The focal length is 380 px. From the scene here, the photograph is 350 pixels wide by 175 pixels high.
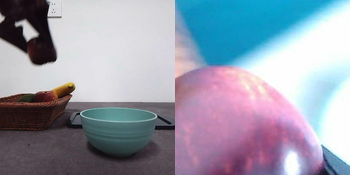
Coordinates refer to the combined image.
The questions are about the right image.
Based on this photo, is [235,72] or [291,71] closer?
[235,72]

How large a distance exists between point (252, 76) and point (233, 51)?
0.189 metres

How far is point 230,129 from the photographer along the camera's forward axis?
0.107 metres

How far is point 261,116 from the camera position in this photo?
4.40 inches

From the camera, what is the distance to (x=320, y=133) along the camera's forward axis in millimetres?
337

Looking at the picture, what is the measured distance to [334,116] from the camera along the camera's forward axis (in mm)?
344

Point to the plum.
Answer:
(224, 168)

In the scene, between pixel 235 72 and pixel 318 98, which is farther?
pixel 318 98

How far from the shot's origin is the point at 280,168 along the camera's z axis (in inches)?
4.14

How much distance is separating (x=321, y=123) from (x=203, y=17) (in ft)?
0.447

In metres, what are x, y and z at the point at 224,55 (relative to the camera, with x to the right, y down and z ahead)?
(-0.031, -0.027, 0.312)

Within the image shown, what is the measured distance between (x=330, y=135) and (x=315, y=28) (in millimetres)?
94

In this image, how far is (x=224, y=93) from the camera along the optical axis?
117 mm

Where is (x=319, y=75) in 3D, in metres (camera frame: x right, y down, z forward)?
(0.050, -0.011, 0.343)

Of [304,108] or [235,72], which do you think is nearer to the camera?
[235,72]

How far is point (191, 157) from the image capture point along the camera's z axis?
0.103m

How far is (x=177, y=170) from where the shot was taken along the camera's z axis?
103 millimetres

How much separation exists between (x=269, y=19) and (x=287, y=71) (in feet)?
0.154
